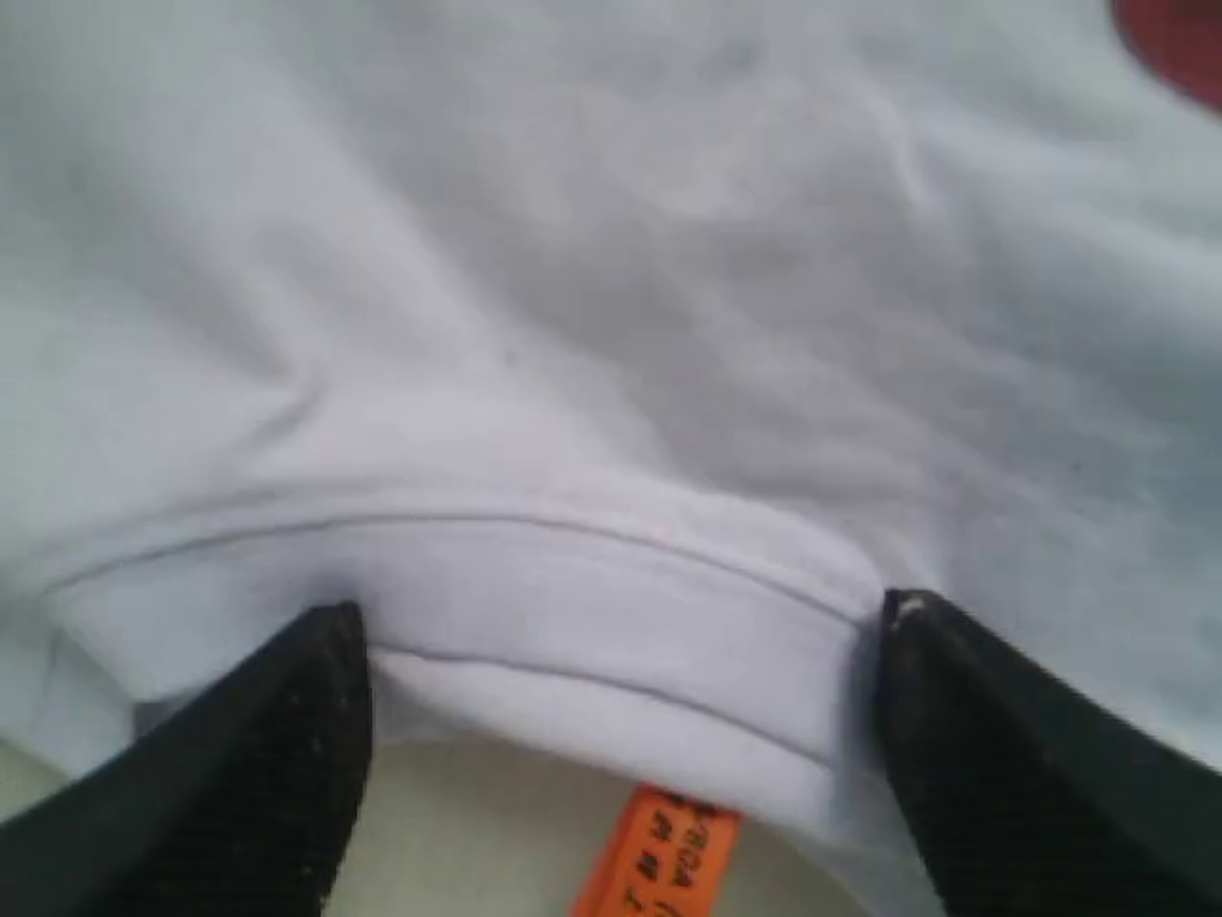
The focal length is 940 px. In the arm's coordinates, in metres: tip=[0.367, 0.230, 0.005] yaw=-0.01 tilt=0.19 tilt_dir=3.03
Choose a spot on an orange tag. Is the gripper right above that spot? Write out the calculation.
Orange tag: pixel (659, 862)
Going straight down, the gripper lands at: (620, 666)
Gap right in the picture ≈ 0.005 m
Gap up in the picture ≈ -0.027 m
Picture right, in the arm's axes = (cos(yaw), sin(yaw)) = (cos(-0.01), sin(-0.01)) = (1.000, -0.010)
Picture up, in the arm's axes = (-sin(yaw), cos(yaw)) = (0.010, 1.000)
Move = gap right · picture right + gap up · picture up = 0.005 · (1.000, -0.010) + (-0.027) · (0.010, 1.000) = (0.005, -0.027) m
Goal = tip + move = (0.367, 0.230) + (0.005, -0.027) = (0.372, 0.203) m
Distance to move = √(0.005² + (-0.027)²) = 0.027 m
Lined up (within 0.02 m)? 0.027 ≥ 0.02, so no
